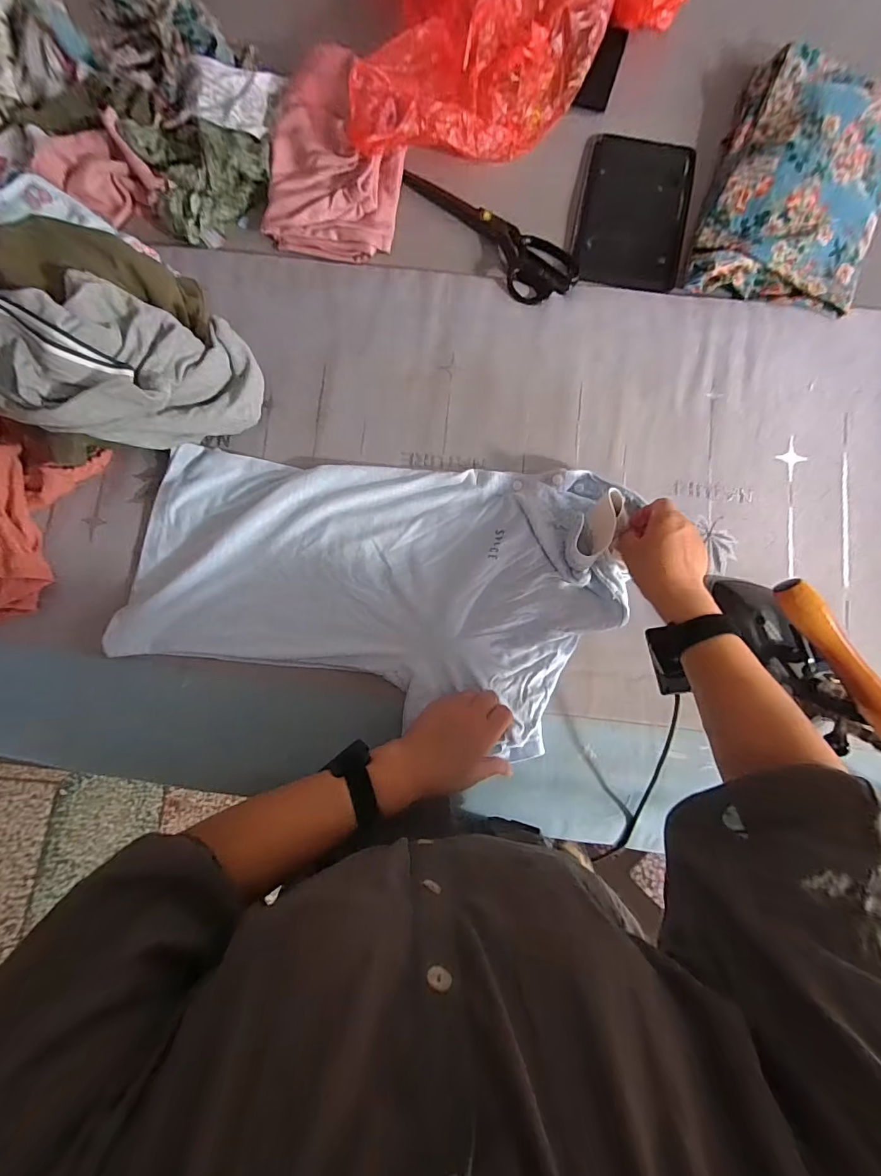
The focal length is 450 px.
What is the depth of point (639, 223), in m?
0.61
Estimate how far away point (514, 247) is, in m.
0.60
